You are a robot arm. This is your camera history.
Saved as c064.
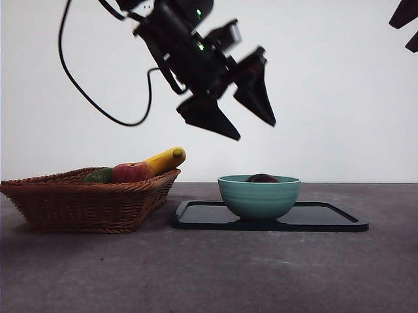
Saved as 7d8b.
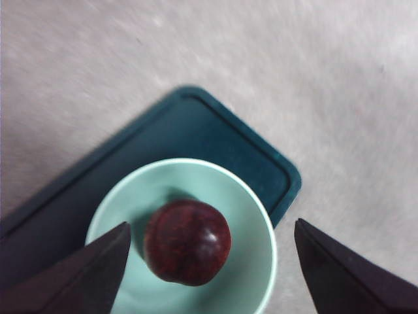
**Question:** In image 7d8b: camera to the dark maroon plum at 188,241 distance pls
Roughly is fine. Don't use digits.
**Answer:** Nineteen centimetres.

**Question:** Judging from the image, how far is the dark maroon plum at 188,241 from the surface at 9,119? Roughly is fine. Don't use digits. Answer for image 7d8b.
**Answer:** Nineteen centimetres.

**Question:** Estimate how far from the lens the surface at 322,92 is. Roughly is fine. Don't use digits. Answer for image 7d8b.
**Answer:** Thirty-seven centimetres.

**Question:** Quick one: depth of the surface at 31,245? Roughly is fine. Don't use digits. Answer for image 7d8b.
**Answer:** Twenty-two centimetres.

